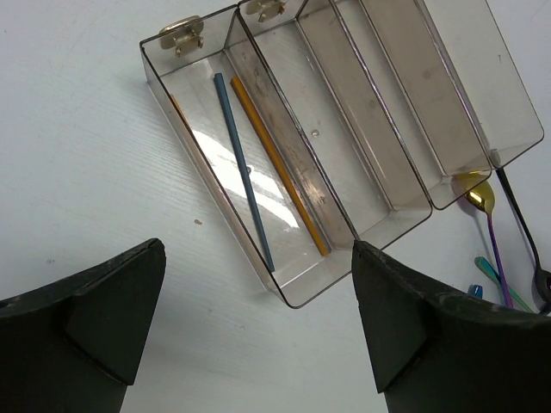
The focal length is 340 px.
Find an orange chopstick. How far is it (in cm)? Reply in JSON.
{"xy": [259, 126], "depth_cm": 31.6}
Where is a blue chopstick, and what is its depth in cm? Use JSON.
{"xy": [219, 79], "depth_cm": 30.7}
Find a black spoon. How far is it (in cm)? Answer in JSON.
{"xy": [542, 277], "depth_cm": 40.3}
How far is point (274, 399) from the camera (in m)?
0.317
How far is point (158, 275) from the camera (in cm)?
14.2
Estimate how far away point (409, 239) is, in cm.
36.2
